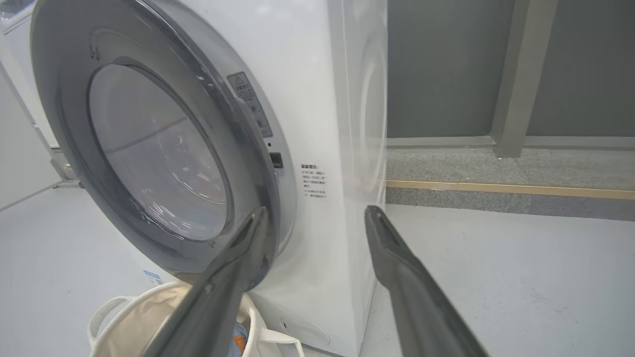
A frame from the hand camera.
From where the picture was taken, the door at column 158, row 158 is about 19 inches away.
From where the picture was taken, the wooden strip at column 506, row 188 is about 34 inches away.
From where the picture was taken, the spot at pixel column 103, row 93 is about 15 inches away.
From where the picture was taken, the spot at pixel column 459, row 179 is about 37 inches away.
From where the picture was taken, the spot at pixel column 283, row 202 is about 15 inches away.
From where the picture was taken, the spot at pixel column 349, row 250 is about 15 inches away.
